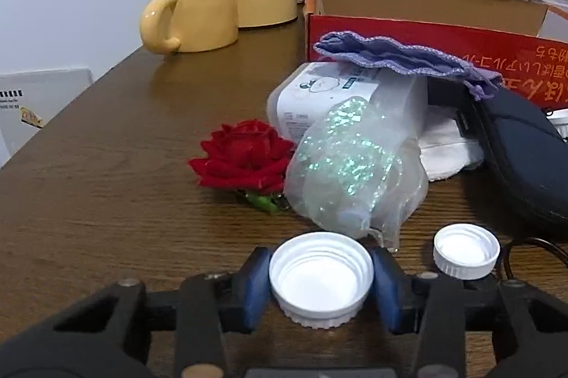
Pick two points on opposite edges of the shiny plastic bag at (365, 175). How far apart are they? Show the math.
Physical size ≈ 5.7 cm
Edges: (301, 140), (418, 204)
Apparent size = sqrt((418 - 301)^2 + (204 - 140)^2) = 133 px
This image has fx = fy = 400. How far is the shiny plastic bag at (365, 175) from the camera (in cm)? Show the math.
Depth = focal length * physical size / apparent size = 400 * 5.7 / 133 = 17.1 cm
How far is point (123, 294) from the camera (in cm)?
8.5
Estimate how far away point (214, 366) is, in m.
0.062
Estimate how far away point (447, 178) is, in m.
0.232
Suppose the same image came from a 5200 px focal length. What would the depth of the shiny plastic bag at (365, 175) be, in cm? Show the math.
Depth = focal length * physical size / apparent size = 5200 * 5.7 / 133 = 222.9 cm
